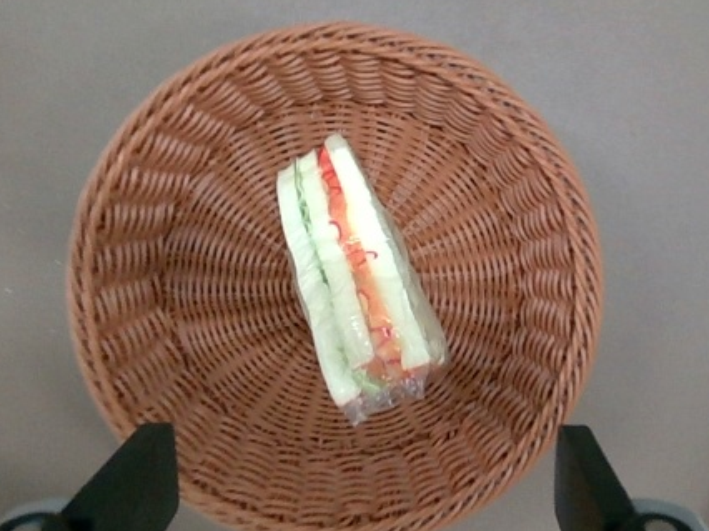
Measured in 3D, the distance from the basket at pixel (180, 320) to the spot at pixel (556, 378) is twenty-three centimetres.
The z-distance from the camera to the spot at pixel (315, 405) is forty-one centimetres.
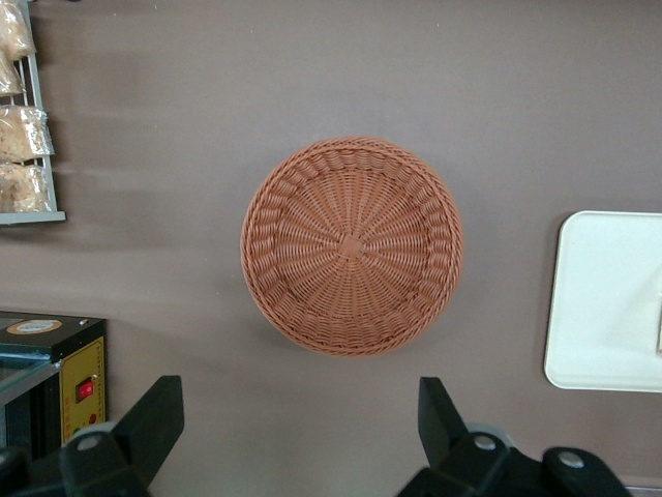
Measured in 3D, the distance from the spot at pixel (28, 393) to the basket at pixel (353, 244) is forty-four centimetres.
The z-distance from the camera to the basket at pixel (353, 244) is fifty-seven centimetres.
